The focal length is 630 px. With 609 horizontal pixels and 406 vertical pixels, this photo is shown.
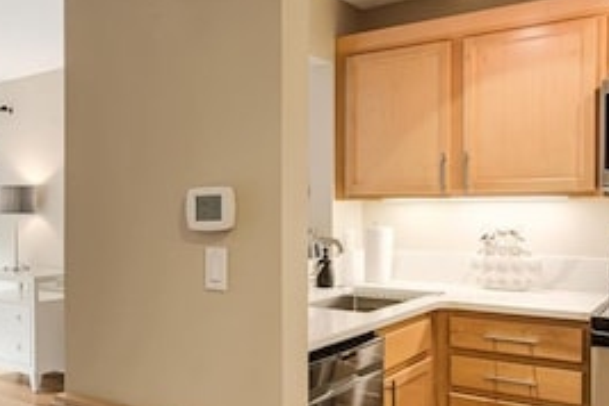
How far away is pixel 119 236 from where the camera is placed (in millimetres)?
2000

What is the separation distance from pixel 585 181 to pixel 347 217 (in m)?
1.17

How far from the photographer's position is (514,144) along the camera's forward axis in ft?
10.4

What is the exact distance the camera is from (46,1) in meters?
3.50

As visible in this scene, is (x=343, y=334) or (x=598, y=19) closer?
(x=343, y=334)

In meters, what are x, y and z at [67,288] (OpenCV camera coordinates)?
(-0.85, 0.30, 2.12)

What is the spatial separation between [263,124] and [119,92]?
0.59 m

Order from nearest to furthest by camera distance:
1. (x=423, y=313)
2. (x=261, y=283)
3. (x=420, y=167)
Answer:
(x=261, y=283) < (x=423, y=313) < (x=420, y=167)

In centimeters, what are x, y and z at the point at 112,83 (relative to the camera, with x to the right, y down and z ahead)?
(-64, -40, 201)

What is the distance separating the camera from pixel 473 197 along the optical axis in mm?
3329

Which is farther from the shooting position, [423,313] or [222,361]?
[423,313]

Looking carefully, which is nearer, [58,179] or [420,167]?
[420,167]

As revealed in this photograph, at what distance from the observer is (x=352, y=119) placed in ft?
11.5

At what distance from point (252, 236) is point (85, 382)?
871 millimetres

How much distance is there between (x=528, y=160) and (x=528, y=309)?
0.74 m

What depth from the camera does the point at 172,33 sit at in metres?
1.88

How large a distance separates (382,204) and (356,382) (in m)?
1.67

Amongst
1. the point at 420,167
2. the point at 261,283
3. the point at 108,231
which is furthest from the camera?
the point at 420,167

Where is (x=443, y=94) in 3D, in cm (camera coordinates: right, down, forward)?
(66, -54, 330)

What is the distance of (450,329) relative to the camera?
2897mm

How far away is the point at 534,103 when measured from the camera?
123 inches

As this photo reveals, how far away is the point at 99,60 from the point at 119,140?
0.29 meters

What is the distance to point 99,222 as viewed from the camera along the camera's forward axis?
80.7 inches
